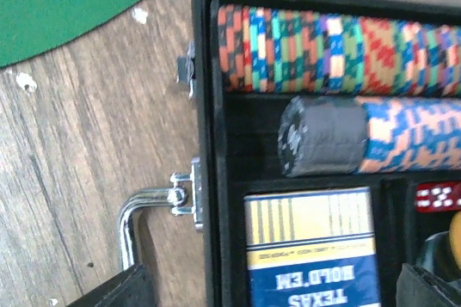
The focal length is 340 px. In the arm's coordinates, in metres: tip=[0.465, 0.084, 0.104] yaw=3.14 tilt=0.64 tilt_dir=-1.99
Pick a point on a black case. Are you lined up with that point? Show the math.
Black case: at (237, 122)
Going straight down, the gripper lands at: (237, 257)
Offset right in the picture ≈ 0.002 m
Offset up in the picture ≈ 0.068 m
Picture right, in the arm's axes = (cos(yaw), sin(yaw)) = (cos(3.14), sin(3.14)) = (-1.000, 0.002)
Picture up, in the arm's axes = (-sin(yaw), cos(yaw)) = (-0.002, -1.000)
Move = offset right × picture right + offset up × picture up = 0.002 × (-1.000, 0.002) + 0.068 × (-0.002, -1.000) = (-0.002, -0.068) m
Target = tip + move = (0.465, 0.084) + (-0.002, -0.068) = (0.463, 0.016) m
Length of the move = √((-0.002)² + (-0.068)²) = 0.068 m
Lined up (within 0.02 m)? 0.068 ≥ 0.02, so no
